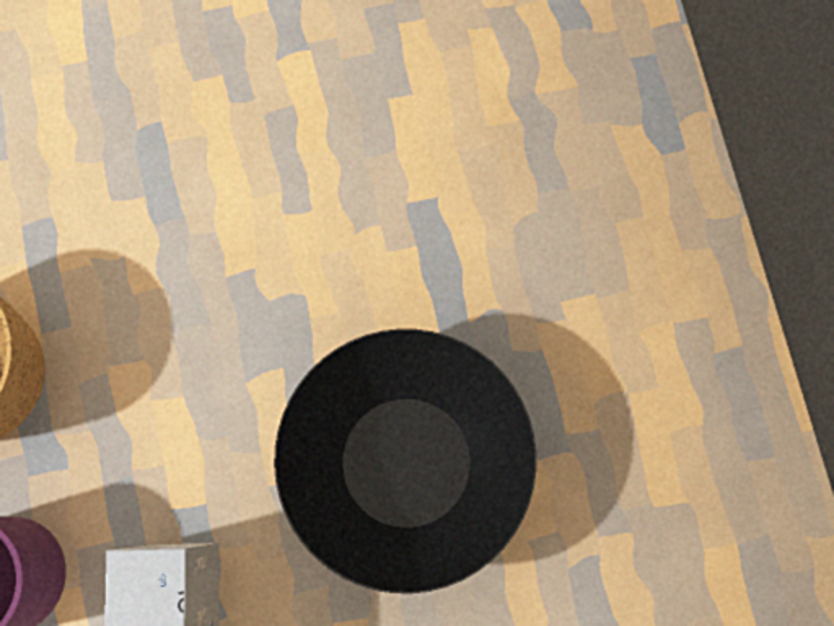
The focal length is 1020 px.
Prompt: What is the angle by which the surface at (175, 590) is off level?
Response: 1°.

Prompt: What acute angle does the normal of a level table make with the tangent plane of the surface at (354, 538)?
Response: 41°.

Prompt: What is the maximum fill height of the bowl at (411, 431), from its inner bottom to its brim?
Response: 6 cm.

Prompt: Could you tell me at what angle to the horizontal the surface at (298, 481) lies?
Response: 59°.

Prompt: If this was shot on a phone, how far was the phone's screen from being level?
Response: 11°.

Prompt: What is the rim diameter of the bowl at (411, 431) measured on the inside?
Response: 15 cm.

